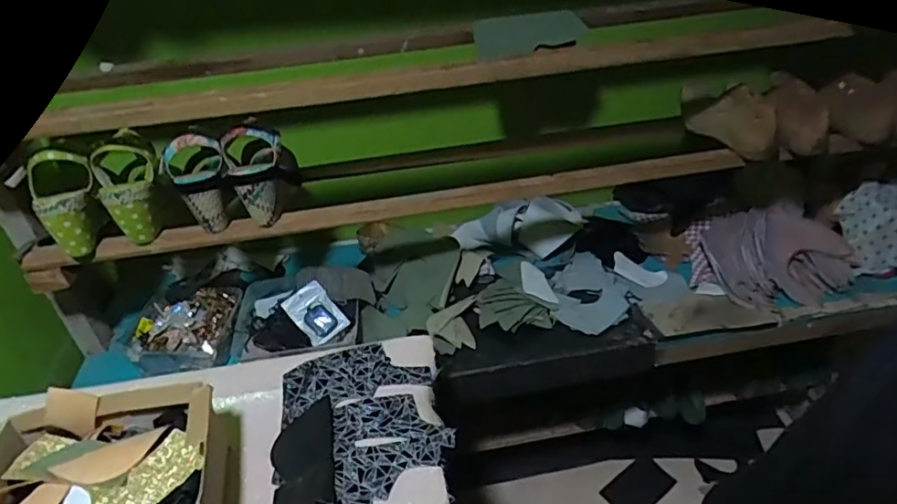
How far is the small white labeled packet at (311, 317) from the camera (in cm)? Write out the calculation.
Edge pixels: (298, 289), (335, 336)
Actual size ~ 9.7 cm
Size in pixels = sqrt((335 - 298)**2 + (336 - 289)**2) = 60 px
Focal length ~ 560 px
Distance = focal length * actual size / size in pixels = 560 * 9.7 / 60 = 90.5 cm
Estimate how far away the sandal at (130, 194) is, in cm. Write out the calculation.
Edge pixels: (123, 144), (135, 244)
Actual size ~ 13.7 cm
Size in pixels = sqrt((135 - 123)**2 + (244 - 144)**2) = 101 px
Distance = focal length * actual size / size in pixels = 560 * 13.7 / 101 = 76.0 cm
